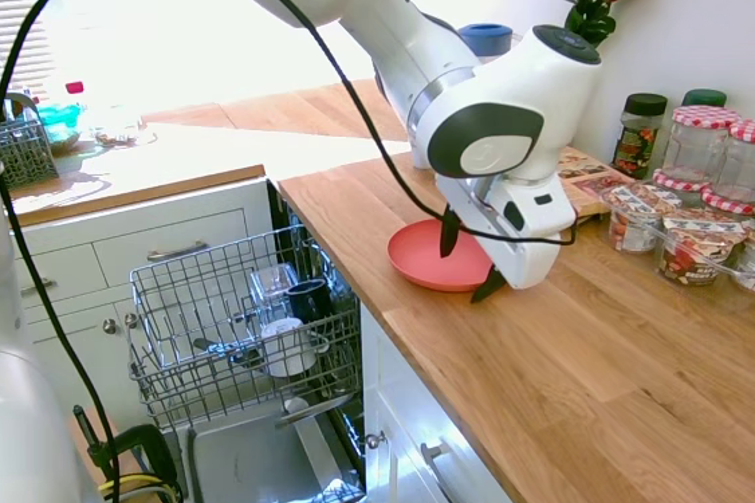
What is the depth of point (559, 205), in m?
0.548
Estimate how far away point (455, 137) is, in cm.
45.8
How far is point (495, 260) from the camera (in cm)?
62.3
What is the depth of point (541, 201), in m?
0.544
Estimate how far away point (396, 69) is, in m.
0.517
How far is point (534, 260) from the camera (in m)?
0.560
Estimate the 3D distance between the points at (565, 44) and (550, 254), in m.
0.213
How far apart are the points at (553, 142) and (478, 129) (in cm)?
10.2
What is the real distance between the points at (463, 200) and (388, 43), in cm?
23.0
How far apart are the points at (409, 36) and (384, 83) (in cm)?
5.2
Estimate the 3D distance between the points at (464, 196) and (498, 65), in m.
0.209
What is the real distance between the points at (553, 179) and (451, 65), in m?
0.177
